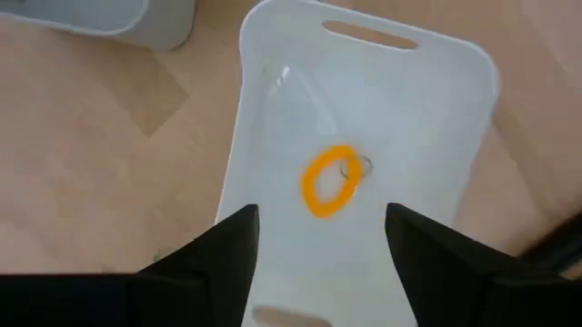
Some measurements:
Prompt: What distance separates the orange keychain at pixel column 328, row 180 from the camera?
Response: ~23.4 centimetres

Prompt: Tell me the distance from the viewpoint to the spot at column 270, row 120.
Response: ~22.8 centimetres

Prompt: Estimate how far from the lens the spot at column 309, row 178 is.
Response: ~23.3 centimetres

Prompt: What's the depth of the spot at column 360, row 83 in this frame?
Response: ~22.1 centimetres

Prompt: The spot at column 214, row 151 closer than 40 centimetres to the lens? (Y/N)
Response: Y

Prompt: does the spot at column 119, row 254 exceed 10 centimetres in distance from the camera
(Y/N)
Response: Y

